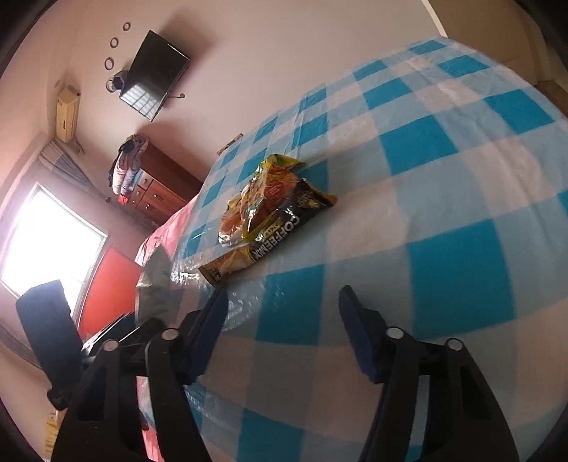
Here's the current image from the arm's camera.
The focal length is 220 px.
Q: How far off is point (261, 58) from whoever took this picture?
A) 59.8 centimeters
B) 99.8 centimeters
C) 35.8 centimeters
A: B) 99.8 centimeters
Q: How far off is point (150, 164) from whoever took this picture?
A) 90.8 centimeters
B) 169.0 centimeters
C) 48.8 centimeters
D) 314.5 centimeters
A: B) 169.0 centimeters
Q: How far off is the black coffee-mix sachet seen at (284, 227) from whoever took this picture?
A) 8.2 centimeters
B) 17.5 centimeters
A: B) 17.5 centimeters
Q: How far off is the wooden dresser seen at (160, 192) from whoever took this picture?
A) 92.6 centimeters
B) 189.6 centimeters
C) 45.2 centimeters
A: B) 189.6 centimeters
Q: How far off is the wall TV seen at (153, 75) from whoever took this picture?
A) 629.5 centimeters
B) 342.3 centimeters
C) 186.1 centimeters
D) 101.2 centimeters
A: D) 101.2 centimeters
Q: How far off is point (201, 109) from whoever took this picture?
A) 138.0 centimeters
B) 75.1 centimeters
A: A) 138.0 centimeters
